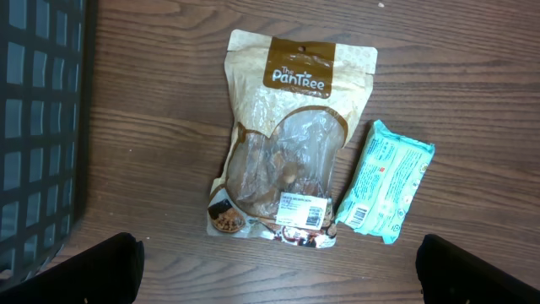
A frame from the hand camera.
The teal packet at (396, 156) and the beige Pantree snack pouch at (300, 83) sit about 13 cm from each other.
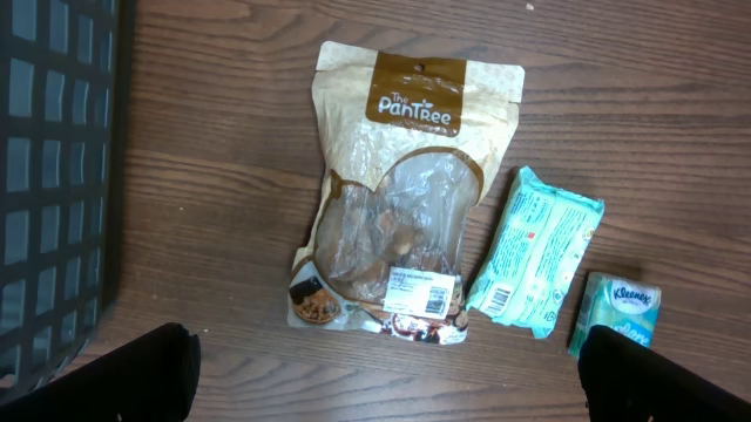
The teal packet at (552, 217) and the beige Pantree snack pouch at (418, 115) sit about 13 cm from each other.
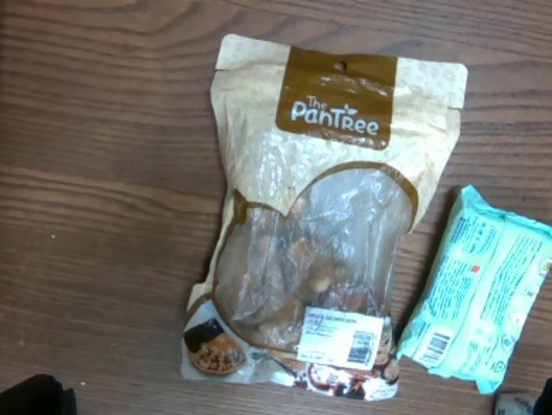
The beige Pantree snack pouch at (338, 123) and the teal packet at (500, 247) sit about 13 cm from each other.
